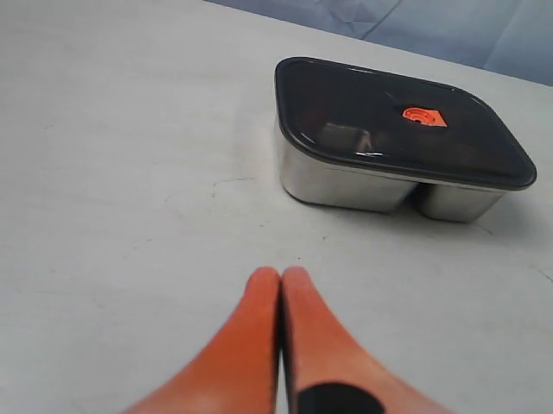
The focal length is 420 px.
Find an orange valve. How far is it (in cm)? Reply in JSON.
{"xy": [427, 116], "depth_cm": 38.7}
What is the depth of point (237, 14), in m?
0.61
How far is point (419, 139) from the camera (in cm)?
35.0
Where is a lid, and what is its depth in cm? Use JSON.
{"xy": [348, 116], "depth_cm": 35.5}
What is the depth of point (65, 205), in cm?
30.3
